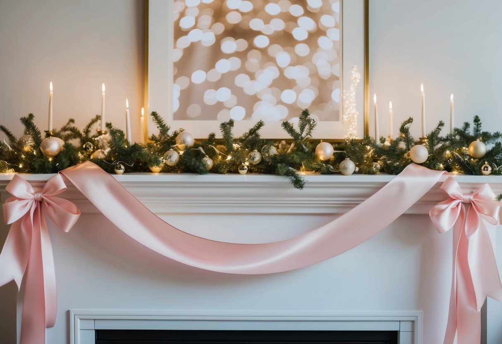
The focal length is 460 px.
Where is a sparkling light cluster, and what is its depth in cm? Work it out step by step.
Location: (351, 105)
Opposite edges: (350, 139), (354, 65)
Span in the image = √((354 - 350)² + (139 - 65)²) = 74 px
True span ≈ 25.6 cm
Distance from the camera = focal length × true span / span in the image = 460 × 25.6 / 74 = 159.1 cm
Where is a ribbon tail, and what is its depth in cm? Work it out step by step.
Location: (48, 275)
Opposite edges: (43, 216), (52, 326)
Span in the image = √((52 - 43)² + (326 - 216)²) = 110 px
True span ≈ 31.6 cm
Distance from the camera = focal length × true span / span in the image = 460 × 31.6 / 110 = 132.1 cm
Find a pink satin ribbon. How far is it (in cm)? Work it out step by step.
Location: (250, 254)
Opposite edges: (63, 173), (409, 206)
Span in the image = √((409 - 63)² + (206 - 173)²) = 348 px
True span ≈ 96.9 cm
Distance from the camera = focal length × true span / span in the image = 460 × 96.9 / 348 = 128.1 cm
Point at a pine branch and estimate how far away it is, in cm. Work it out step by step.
Location: (32, 129)
Opposite edges: (25, 117), (39, 145)
Span in the image = √((39 - 25)² + (145 - 117)²) = 31 px
True span ≈ 9.3 cm
Distance from the camera = focal length × true span / span in the image = 460 × 9.3 / 31 = 138.0 cm
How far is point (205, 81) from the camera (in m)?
1.587
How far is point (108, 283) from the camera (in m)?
1.347
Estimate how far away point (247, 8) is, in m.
1.596
